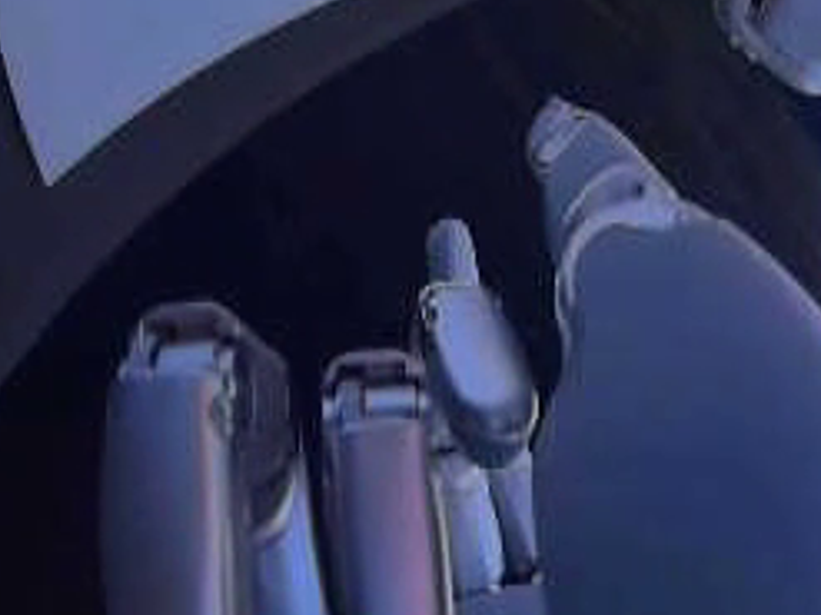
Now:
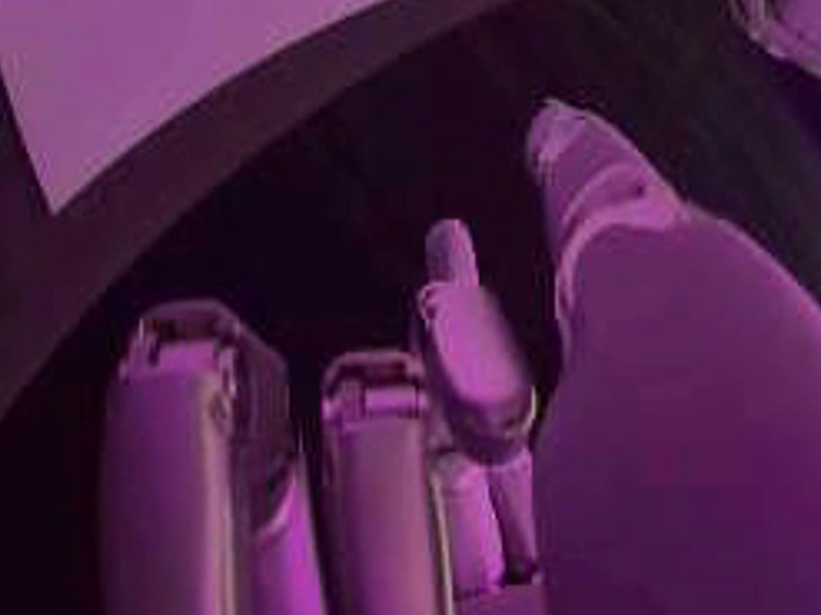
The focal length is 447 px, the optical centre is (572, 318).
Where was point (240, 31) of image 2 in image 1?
[239, 4]
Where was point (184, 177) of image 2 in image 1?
[180, 150]
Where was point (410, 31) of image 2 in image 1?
[406, 14]
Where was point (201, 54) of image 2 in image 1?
[199, 25]
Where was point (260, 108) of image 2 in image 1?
[257, 84]
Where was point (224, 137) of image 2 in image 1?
[220, 112]
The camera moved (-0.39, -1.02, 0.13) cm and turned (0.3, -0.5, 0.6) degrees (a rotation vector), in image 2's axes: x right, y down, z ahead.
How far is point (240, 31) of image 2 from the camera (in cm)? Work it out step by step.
In image 1: (239, 4)
Lens distortion: too large to triangulate
Depth ~ 16.5 cm
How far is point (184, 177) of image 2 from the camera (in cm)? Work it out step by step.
In image 1: (180, 150)
Lens distortion: too large to triangulate
Depth ~ 20.2 cm
